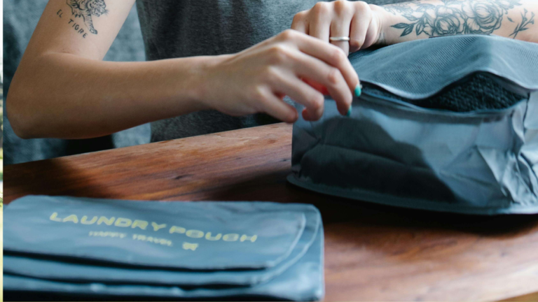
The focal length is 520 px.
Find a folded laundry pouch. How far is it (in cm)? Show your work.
Position in the image: (160, 274)
Edges: (6, 271), (306, 252)
Span in pixels = √((306 - 6)² + (271 - 252)²) = 301 px
Real span ≈ 24.0 cm
Depth = focal length × real span / span in pixels = 520 × 24.0 / 301 = 41.5 cm
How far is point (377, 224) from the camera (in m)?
0.52
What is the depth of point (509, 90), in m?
0.49
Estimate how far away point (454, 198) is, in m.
0.52
